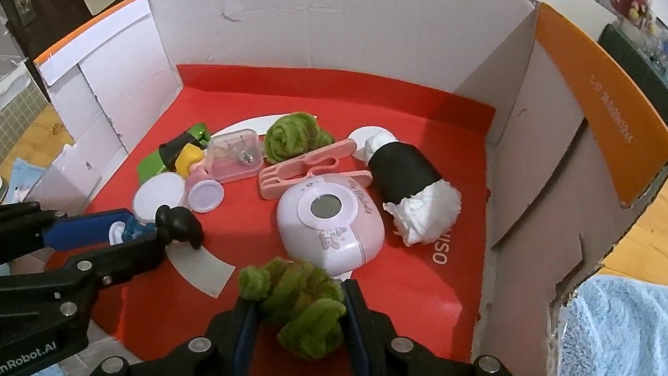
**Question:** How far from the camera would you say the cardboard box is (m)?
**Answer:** about 0.091 m

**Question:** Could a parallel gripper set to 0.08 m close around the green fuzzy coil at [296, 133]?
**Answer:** yes

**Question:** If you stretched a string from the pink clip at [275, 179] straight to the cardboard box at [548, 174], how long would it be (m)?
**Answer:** about 0.137 m

